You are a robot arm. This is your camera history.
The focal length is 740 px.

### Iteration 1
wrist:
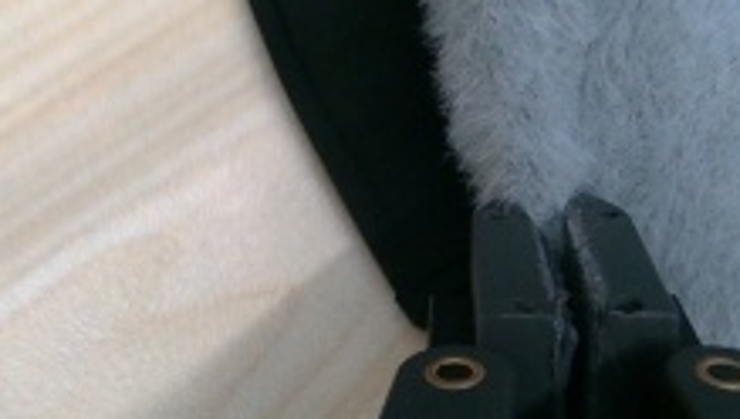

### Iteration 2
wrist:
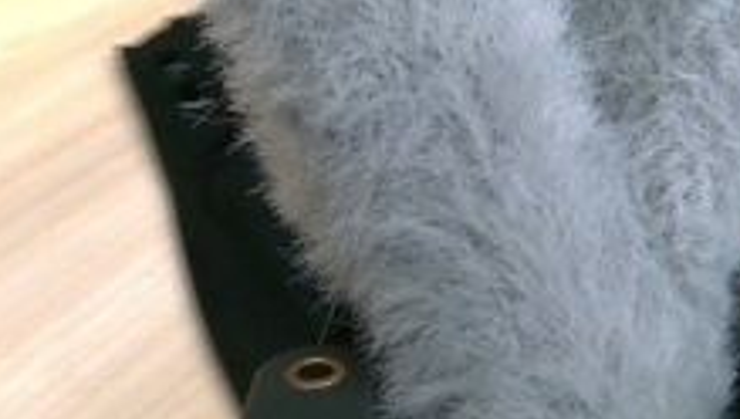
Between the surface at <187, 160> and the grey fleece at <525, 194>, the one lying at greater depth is the surface at <187, 160>.
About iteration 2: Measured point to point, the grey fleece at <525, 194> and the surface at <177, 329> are 22.7 centimetres apart.
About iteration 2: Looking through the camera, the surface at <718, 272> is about 7.1 centimetres away.
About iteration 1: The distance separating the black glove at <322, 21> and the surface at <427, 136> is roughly 2.7 centimetres.
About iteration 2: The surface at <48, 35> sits 32.3 centimetres from the camera.
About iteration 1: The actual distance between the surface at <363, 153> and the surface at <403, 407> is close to 5.7 centimetres.
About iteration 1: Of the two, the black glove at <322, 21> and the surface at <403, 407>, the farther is the black glove at <322, 21>.
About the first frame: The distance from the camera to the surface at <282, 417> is 12.2 centimetres.
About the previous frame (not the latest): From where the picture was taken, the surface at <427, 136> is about 11.7 centimetres away.
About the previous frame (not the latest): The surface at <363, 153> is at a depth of 11.7 centimetres.
